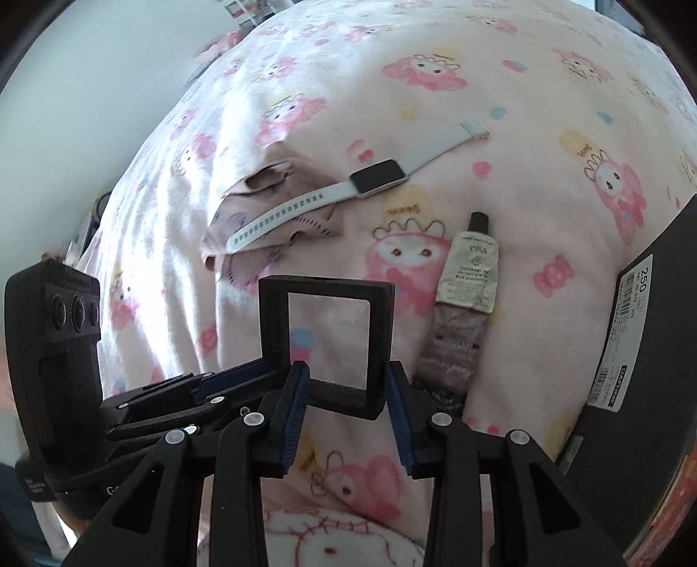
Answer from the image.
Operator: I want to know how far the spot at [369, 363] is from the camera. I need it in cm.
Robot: Close to 11.9 centimeters.
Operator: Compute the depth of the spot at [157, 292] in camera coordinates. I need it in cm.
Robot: It's 23.8 centimeters away.
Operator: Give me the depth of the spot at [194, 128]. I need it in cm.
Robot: Maybe 31.7 centimeters.
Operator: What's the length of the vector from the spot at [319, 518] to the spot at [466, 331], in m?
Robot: Around 0.159 meters.
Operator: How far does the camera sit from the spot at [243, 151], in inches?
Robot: 9.7 inches, roughly.
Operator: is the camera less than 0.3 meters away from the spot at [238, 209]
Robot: yes
